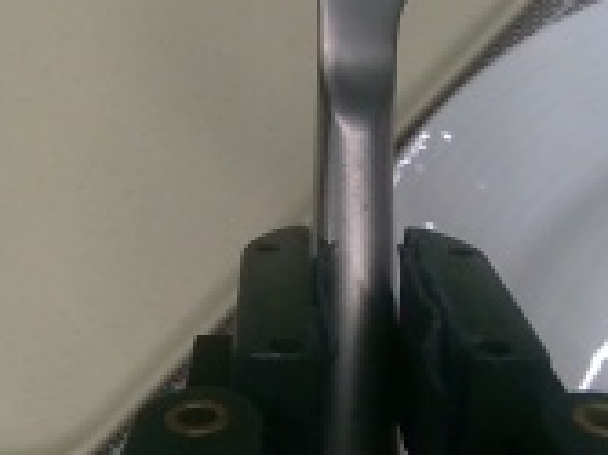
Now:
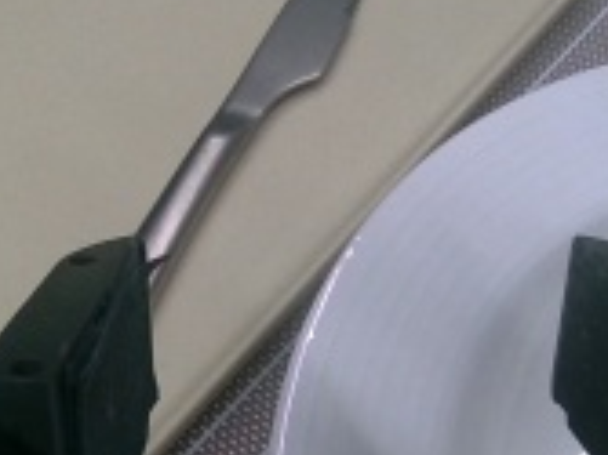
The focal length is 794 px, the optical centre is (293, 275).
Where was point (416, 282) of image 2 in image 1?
[455, 210]
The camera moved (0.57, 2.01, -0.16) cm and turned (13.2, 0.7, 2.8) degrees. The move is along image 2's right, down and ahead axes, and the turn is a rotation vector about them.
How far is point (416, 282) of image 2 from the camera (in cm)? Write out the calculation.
Same point in image 1: (455, 210)
Lens distortion: small
Corrected for the turn = (455, 210) rotated by (-13.2, -0.7, -2.8) degrees = (447, 386)
Parallax in y = 386 - 282 = 104 px
Pixels from centre = 386 - 275 = 111 px
Depth = (focal length · move down - pixels from centre · move ahead) / parallax = (794 · 2.01 - 111 · (-0.16)) / 104 = (1595.94 - (-17.76)) / 104 = 1613.7 / 104 = 15.5 cm
